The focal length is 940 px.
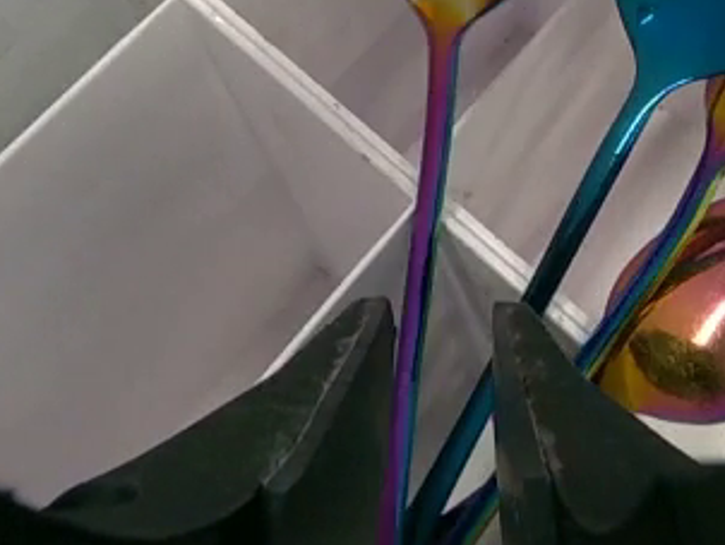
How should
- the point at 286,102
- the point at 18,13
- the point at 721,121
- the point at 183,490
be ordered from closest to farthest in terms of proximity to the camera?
the point at 183,490
the point at 721,121
the point at 286,102
the point at 18,13

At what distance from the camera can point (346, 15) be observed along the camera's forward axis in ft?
0.670

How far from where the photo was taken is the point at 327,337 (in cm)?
12.7

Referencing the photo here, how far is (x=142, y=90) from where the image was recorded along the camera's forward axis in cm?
16.4

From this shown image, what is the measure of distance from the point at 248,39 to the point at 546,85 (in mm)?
62

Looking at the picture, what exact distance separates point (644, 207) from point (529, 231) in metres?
0.043

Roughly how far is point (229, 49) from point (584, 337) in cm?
7.9

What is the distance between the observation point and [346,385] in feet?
0.381

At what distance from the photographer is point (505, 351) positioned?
4.88 inches

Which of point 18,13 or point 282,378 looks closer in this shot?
point 282,378

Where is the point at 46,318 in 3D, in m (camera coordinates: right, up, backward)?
(-0.056, -0.008, -0.178)

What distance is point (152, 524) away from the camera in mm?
66

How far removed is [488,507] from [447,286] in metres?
0.040

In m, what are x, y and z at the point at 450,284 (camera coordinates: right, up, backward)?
(0.016, -0.002, -0.171)

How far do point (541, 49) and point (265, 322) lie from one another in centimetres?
10.1

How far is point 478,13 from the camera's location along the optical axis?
5.81 inches

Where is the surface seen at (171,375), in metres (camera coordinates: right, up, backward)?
(-0.042, -0.023, -0.217)

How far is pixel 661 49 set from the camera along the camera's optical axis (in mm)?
141

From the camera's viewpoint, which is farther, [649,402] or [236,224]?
[236,224]

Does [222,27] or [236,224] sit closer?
[222,27]

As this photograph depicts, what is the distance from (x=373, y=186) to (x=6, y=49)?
81 millimetres

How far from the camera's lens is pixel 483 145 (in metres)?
0.180

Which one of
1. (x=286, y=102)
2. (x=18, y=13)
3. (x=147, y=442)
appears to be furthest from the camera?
(x=147, y=442)
